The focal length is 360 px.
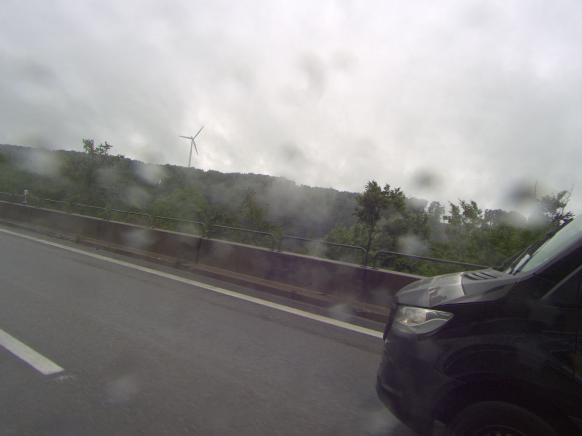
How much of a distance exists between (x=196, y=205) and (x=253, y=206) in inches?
397

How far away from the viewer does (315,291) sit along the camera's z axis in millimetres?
8032

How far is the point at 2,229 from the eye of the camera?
44.6 feet

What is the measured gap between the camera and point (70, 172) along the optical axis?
3479 centimetres

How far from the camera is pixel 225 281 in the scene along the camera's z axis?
8.64 meters

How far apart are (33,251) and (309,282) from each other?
7.19 meters

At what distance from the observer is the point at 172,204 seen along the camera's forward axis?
108 ft

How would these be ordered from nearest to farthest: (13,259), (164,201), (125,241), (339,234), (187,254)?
(13,259)
(187,254)
(125,241)
(339,234)
(164,201)

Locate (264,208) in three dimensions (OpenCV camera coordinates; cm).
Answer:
(-161, -59, 2253)

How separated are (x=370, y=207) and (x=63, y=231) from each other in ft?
40.0

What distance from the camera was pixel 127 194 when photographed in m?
34.7

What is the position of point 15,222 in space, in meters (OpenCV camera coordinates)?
(-11.53, 0.21, 15.59)

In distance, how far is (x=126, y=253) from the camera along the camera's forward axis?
1090cm

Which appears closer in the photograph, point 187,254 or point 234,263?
point 234,263

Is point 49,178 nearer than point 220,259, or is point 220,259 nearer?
point 220,259

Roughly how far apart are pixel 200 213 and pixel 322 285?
2447 cm

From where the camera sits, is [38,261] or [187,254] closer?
[38,261]

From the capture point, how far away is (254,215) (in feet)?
79.0

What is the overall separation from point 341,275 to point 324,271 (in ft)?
1.44

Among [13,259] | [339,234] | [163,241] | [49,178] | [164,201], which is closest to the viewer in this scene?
[13,259]

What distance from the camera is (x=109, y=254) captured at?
10754mm

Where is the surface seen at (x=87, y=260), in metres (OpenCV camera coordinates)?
(-5.12, 1.04, 9.29)

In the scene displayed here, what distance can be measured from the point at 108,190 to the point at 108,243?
24.6 metres
